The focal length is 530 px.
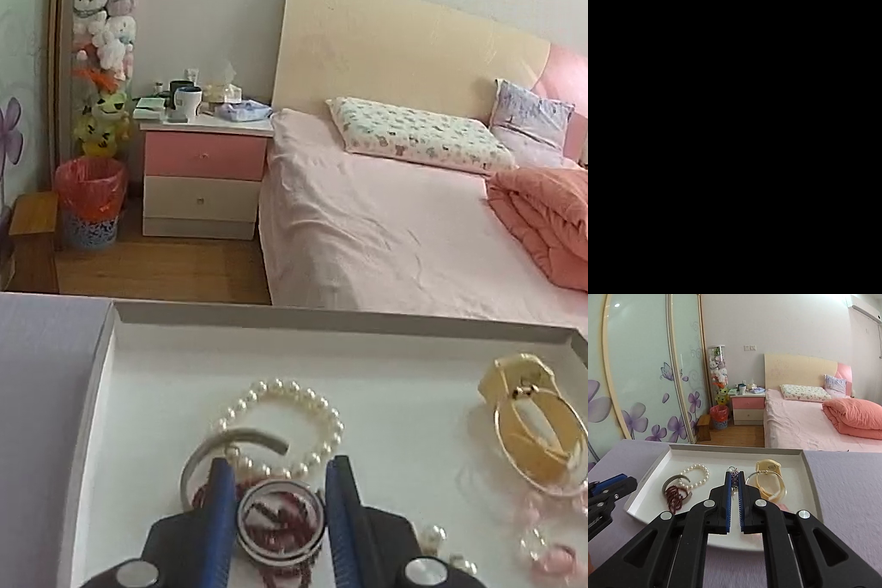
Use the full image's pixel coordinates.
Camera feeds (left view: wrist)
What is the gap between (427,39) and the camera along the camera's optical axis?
195.3 centimetres

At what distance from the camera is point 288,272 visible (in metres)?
1.366

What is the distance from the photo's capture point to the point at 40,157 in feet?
6.085

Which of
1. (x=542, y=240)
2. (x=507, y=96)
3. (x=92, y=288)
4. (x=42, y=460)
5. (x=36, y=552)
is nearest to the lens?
(x=36, y=552)

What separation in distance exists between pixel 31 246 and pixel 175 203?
584 mm

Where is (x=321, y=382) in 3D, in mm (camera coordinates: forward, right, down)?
(308, 16, 52)

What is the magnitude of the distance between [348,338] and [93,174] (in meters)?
1.727

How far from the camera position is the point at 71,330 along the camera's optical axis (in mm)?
318

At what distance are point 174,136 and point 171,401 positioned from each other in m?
1.653

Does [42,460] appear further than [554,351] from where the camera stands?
No

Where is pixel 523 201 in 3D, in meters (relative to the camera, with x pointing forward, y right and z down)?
(1.442, 0.674, -0.285)

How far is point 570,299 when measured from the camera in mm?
1170

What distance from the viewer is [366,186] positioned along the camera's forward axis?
1.486 metres

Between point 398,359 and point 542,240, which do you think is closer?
point 398,359

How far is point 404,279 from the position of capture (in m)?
1.082

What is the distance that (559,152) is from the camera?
6.866 ft

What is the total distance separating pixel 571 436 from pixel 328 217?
1049mm
